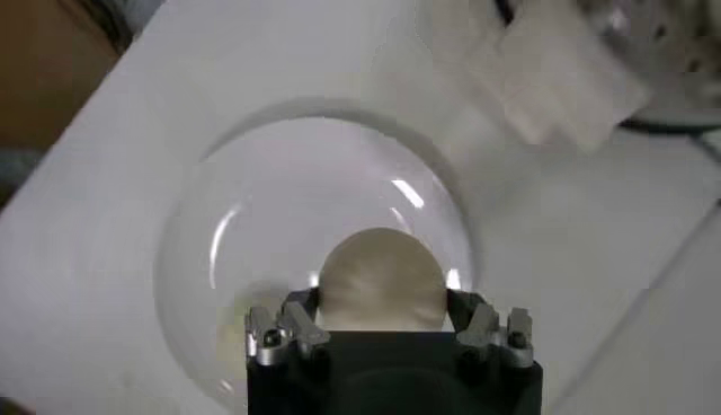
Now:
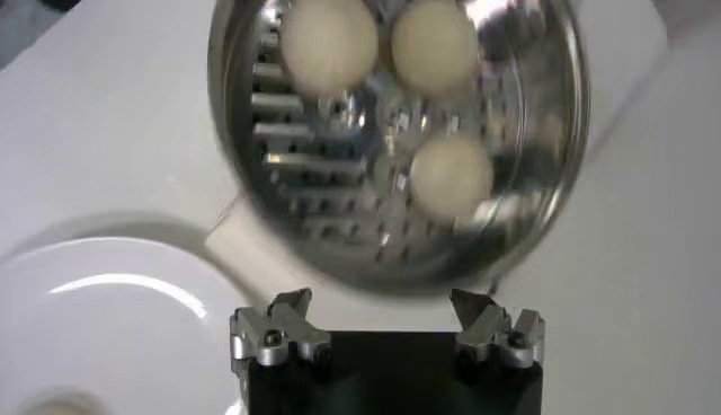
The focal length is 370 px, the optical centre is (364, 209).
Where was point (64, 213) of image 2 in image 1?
[261, 99]
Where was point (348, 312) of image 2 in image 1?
[539, 223]
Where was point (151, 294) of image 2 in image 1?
[341, 188]
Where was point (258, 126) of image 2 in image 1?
out of view
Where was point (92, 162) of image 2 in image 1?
[286, 45]
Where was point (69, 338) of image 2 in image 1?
[266, 228]
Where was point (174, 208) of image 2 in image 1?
[362, 95]
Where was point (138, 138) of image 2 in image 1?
[328, 17]
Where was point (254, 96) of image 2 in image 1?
out of view
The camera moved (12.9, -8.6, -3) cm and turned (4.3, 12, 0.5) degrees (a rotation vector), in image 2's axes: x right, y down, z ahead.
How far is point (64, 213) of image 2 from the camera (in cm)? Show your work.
Same point in image 1: (261, 99)
Lens distortion: small
Corrected for the turn = (261, 99) rotated by (-4.3, -12, -0.5) degrees = (173, 122)
Disparity in x = 173 - 64 = 109 px
Pixels from centre = 173 - 364 = -191 px
Depth = (focal length * move right - pixels from centre * move ahead) / disparity = (370 * 12.9 - (-191) * (-3)) / 109 = (4773 - 573) / 109 = 4200 / 109 = 38.5 cm
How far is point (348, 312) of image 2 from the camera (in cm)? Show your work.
Same point in image 1: (539, 223)
Lens distortion: small
Corrected for the turn = (539, 223) rotated by (-4.3, -12, -0.5) degrees = (452, 248)
Disparity in x = 452 - 348 = 104 px
Pixels from centre = 452 - 364 = 88 px
Depth = (focal length * move right - pixels from centre * move ahead) / disparity = (370 * 12.9 - 88 * (-3)) / 104 = (4773 - (-264)) / 104 = 5037 / 104 = 48.4 cm
